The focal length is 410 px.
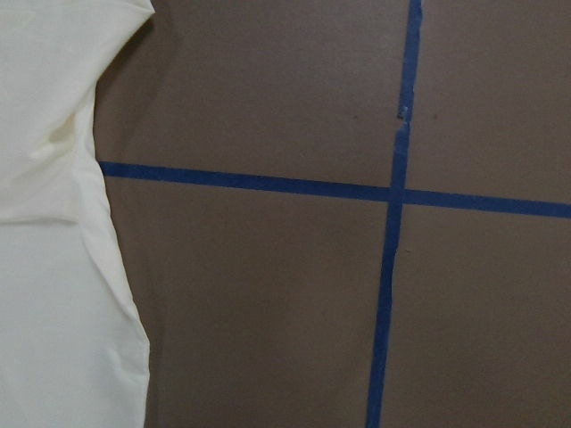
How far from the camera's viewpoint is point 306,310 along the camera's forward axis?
0.286m

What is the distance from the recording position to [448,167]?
0.939 feet

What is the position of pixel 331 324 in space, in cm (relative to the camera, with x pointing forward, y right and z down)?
(28.5, 3.1, 7.7)

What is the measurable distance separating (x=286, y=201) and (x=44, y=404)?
0.710 ft

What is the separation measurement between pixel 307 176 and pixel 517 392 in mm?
208

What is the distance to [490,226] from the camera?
0.937ft

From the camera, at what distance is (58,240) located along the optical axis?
283 mm

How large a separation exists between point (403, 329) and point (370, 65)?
0.607 feet

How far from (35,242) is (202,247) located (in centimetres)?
11.4

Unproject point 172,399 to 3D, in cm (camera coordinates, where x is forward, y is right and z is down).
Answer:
(28.5, -7.9, 13.0)

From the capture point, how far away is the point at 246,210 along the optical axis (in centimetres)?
28.7

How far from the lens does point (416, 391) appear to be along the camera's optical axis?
0.284m

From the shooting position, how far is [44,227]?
0.283m

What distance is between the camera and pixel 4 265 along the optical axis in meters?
0.283

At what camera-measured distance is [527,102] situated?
28.7 centimetres

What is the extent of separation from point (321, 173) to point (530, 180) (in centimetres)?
14.5

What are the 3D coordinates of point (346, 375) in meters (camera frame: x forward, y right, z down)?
(0.285, 0.041, 0.113)

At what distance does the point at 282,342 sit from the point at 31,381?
6.80 inches
